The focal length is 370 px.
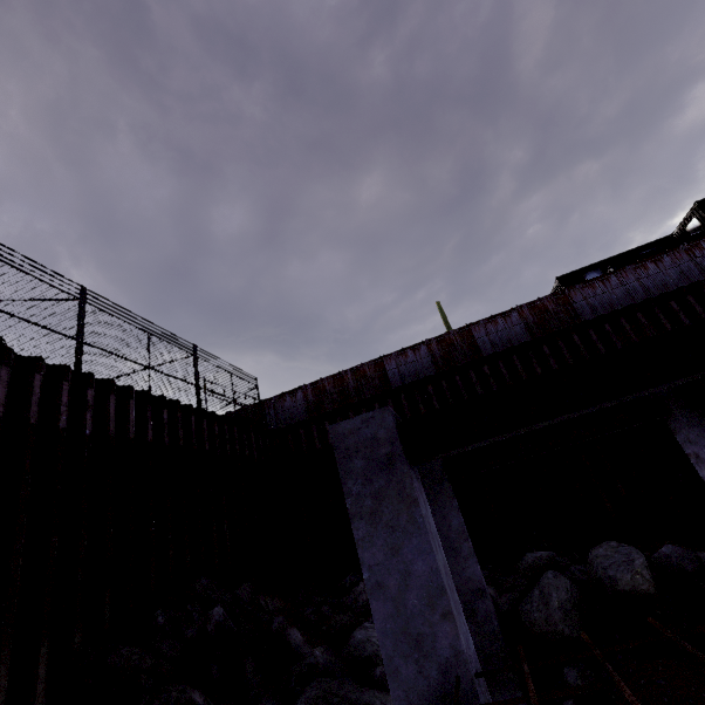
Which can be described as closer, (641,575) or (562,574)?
(641,575)

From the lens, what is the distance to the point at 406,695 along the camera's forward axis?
106 inches

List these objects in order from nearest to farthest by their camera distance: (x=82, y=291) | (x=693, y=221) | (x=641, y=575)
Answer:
(x=641, y=575) < (x=82, y=291) < (x=693, y=221)

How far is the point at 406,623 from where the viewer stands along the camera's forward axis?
9.31 ft

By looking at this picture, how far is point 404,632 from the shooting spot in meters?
2.82

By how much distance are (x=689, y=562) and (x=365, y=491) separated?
835 cm

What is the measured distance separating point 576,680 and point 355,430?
642 cm

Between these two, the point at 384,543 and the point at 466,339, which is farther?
the point at 466,339

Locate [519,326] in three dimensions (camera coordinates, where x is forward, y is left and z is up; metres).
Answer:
(15.42, -6.90, 1.08)

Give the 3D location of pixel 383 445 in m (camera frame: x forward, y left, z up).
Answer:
(3.33, -0.28, -0.83)

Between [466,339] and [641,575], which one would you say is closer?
[641,575]

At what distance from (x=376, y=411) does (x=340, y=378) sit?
13.6m

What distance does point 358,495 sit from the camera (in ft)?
10.7

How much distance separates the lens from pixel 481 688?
2796 mm

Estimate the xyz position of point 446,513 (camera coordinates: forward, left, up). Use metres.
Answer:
(7.50, -1.88, -3.20)

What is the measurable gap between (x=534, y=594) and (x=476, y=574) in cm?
141

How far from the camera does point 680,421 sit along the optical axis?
693 cm

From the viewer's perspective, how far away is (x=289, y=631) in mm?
7953

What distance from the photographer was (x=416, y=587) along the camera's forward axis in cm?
290

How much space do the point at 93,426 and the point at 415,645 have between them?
726 centimetres

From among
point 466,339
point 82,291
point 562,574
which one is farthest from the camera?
point 466,339

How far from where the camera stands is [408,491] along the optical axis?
3143 mm

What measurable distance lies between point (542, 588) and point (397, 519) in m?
6.23
